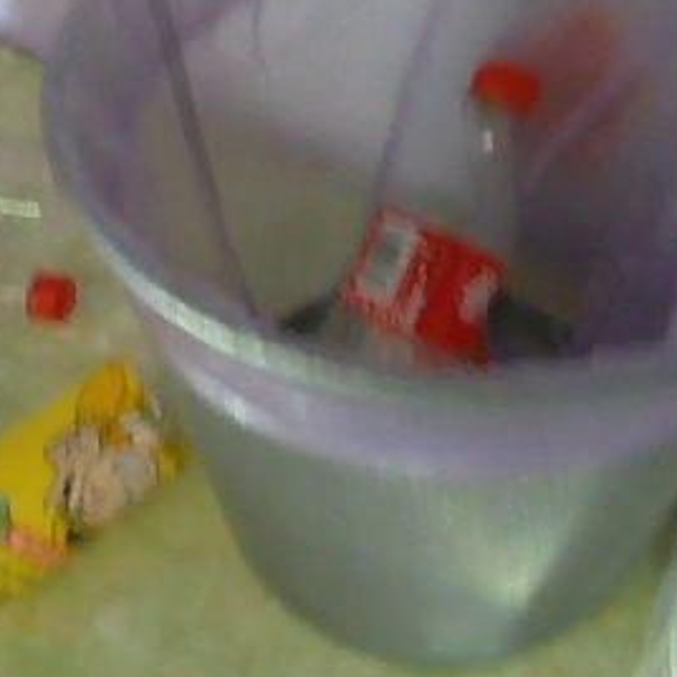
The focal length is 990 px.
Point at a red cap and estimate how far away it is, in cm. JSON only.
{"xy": [503, 84], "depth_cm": 44.3}
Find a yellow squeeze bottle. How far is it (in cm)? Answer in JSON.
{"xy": [64, 473], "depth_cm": 45.4}
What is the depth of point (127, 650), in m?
0.466
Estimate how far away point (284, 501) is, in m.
0.334
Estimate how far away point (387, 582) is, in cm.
36.3
